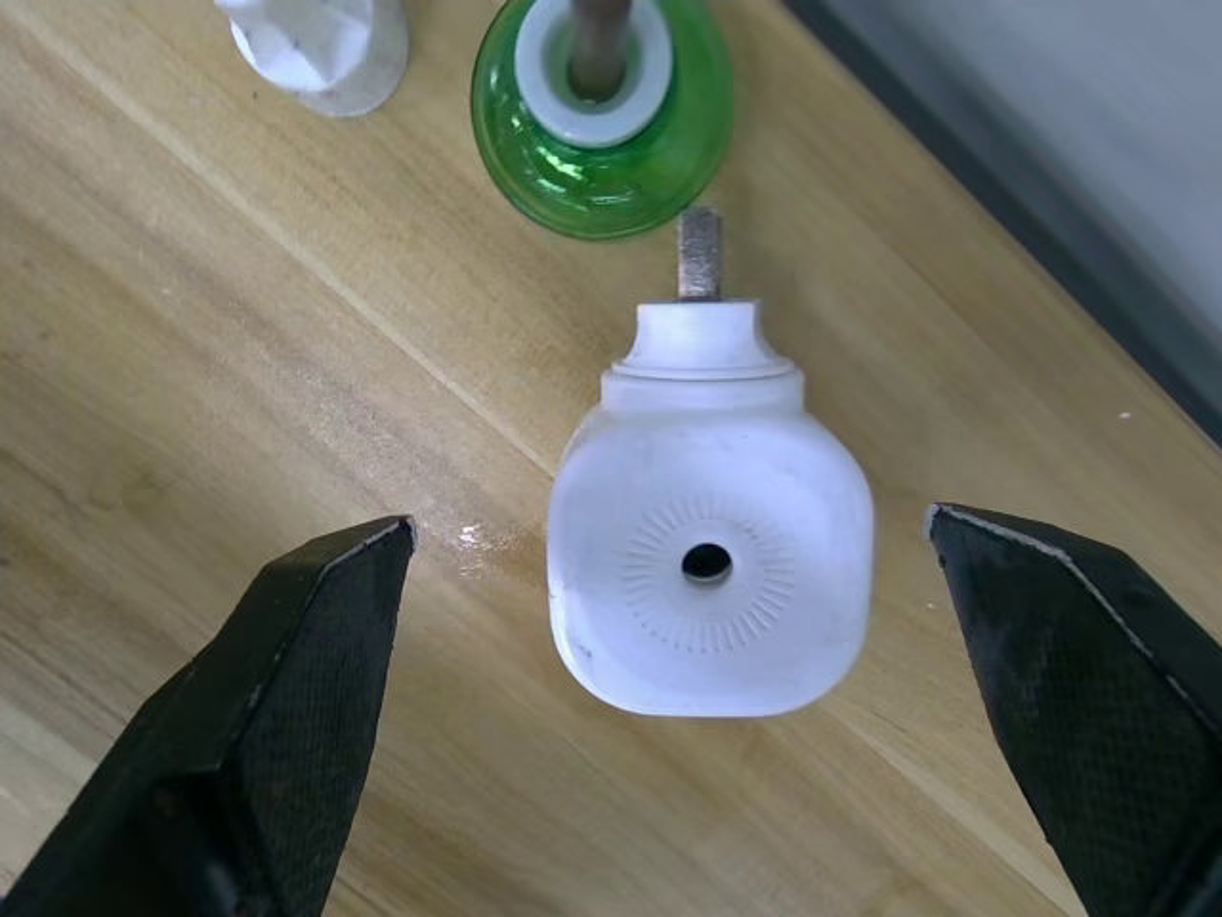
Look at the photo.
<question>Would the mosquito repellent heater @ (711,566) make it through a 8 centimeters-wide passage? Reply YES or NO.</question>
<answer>YES</answer>
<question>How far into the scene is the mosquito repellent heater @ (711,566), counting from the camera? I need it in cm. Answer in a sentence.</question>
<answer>The range from the camera to the mosquito repellent heater @ (711,566) is 11 centimeters.</answer>
